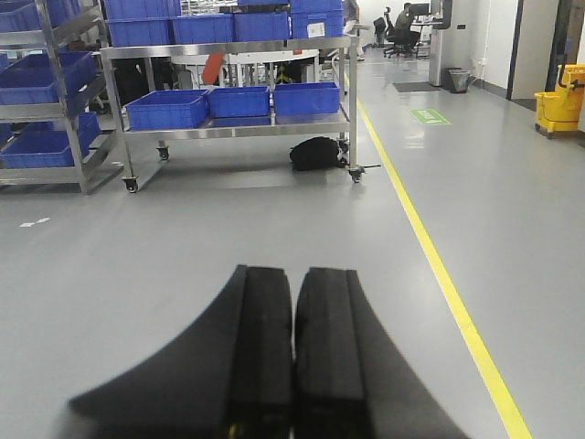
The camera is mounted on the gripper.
As seen in the photo, which lies farther from the camera: the point at 243,40 or the point at 545,395?

the point at 243,40

In this picture, how far from the camera is the point at 502,190? [metres] A rough figure will do.

2.6 m

i need the depth for the steel rack @ 56,109
[metres] A rough figure will do.

2.6 m

I'd like to know the distance between the point at 243,40 and the steel rack @ 56,109. [metres] A rough figure will do.

1.1 m

Let me know whether the point at 176,181 is farther from the camera than 2 m. Return a boolean.

true

Does the point at 309,157 or the point at 483,336 sit farther from the camera?

the point at 309,157

In this photo, does the point at 215,221 lie less than 4 m from the point the shot was taken from? Return a boolean.

true

How far does the point at 176,181 sit from the point at 545,395? [metres] A rough figure will do.

2.3 m

